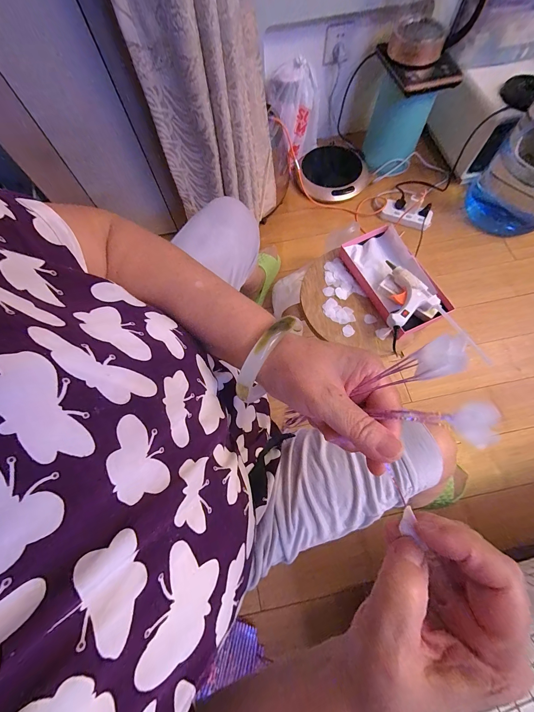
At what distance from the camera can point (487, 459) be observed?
72.4cm

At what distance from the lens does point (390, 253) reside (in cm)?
57.0

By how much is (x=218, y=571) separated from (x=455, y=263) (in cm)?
106.7

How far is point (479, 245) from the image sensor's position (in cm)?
94.0

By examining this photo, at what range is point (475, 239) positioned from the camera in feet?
3.126

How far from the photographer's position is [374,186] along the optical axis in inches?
40.08

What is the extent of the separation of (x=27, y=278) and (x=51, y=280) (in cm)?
1.3

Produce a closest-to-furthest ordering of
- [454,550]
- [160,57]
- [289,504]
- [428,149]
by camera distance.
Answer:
[454,550]
[289,504]
[160,57]
[428,149]

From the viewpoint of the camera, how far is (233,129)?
620 mm

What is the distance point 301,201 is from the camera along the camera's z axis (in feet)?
3.321

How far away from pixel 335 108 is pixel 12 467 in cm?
136.8

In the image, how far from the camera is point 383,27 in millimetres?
806

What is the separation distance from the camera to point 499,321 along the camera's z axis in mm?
837

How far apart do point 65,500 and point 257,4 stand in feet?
3.736

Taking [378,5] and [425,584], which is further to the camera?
[378,5]

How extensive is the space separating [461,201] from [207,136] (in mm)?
904

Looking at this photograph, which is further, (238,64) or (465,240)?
(465,240)

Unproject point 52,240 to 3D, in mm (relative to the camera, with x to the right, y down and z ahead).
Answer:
(-151, -81, 198)

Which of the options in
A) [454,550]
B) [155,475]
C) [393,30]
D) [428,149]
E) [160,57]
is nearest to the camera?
[454,550]

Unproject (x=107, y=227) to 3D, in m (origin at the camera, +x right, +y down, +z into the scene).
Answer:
(-0.141, -0.114, 0.249)

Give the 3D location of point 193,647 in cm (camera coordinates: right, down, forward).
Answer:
(-4.1, 16.4, 15.8)

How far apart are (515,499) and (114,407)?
0.929 metres

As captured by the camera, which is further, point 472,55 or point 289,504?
point 472,55
